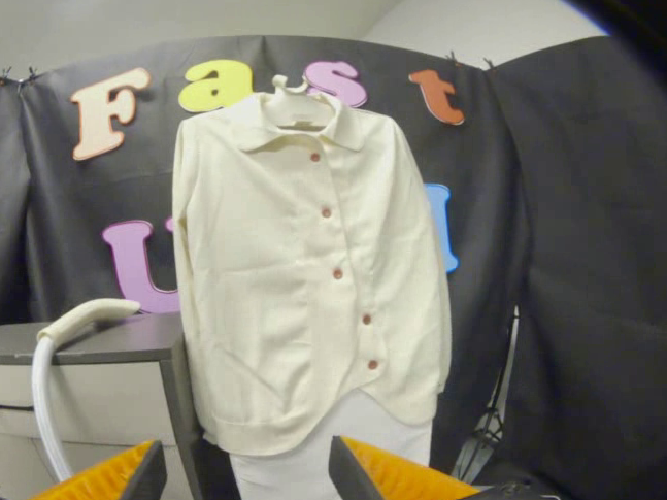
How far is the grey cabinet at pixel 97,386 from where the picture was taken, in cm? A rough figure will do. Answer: 31 cm.
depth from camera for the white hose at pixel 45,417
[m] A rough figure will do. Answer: 0.23 m.
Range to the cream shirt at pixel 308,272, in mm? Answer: 468 mm.
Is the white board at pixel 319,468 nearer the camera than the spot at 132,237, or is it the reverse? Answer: The white board at pixel 319,468.
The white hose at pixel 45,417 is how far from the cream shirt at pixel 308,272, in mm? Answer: 409 mm.
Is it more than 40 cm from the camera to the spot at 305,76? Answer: Yes.
